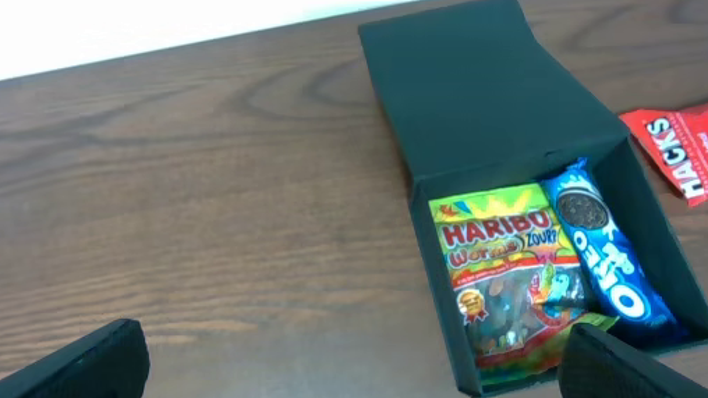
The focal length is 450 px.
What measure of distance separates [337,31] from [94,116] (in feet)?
1.019

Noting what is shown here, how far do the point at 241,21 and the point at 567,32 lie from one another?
0.396 metres

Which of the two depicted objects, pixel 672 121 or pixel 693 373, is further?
pixel 672 121

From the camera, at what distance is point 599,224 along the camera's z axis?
0.412 m

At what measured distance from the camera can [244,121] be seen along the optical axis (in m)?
0.518

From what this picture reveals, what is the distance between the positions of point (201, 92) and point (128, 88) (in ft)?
0.303

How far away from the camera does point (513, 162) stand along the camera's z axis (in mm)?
404

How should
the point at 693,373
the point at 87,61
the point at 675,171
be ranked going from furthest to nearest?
1. the point at 87,61
2. the point at 675,171
3. the point at 693,373

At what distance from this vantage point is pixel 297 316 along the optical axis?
1.463 feet

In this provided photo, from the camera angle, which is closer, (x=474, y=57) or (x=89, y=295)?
(x=89, y=295)

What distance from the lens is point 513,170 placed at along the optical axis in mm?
419

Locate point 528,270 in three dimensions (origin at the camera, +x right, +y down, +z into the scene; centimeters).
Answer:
(16.3, 6.7, 42.4)

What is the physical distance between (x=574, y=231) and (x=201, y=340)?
37.0 cm

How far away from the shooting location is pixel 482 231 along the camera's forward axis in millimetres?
441

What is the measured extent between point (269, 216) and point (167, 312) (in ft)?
0.454

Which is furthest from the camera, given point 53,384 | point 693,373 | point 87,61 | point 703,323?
point 87,61

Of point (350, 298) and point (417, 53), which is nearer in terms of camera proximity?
point (350, 298)

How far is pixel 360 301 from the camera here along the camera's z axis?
0.448 meters

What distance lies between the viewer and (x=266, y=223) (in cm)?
47.8

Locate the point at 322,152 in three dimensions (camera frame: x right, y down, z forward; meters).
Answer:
(-0.035, -0.052, 0.501)

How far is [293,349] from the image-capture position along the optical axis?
1.431 ft

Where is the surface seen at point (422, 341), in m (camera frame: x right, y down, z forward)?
(0.065, 0.135, 0.433)

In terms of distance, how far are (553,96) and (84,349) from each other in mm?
464
